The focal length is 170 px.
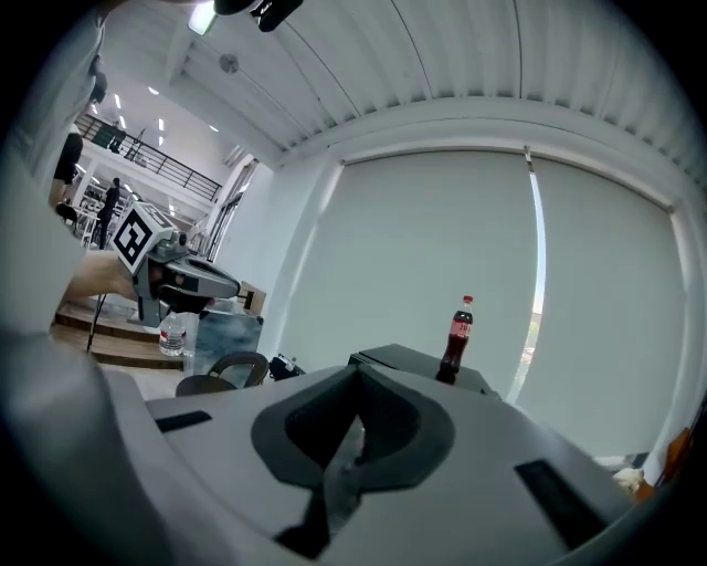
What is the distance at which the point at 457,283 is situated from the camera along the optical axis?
2.869 ft

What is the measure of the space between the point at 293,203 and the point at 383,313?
137.6 cm

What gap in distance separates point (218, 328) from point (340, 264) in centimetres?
104.4

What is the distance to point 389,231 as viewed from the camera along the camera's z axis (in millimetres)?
1164

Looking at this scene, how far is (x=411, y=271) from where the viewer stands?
102.4 cm

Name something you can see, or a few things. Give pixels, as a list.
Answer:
- fridge [403,359]

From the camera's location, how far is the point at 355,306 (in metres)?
1.164

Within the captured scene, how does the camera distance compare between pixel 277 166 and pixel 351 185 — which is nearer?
pixel 351 185

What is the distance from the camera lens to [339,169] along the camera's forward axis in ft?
5.310

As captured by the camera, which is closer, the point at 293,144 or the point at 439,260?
the point at 439,260

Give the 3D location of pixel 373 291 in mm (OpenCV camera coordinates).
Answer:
(107, 51, 1120)

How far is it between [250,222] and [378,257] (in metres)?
1.966

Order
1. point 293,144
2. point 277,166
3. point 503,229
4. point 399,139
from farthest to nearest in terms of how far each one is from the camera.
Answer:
point 277,166 → point 293,144 → point 399,139 → point 503,229

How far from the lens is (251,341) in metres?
1.204

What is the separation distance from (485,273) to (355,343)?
920 mm

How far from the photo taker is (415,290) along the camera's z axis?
985mm

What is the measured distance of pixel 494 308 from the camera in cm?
74.9

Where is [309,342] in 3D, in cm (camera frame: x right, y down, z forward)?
(-39.3, 47.6, 128.9)
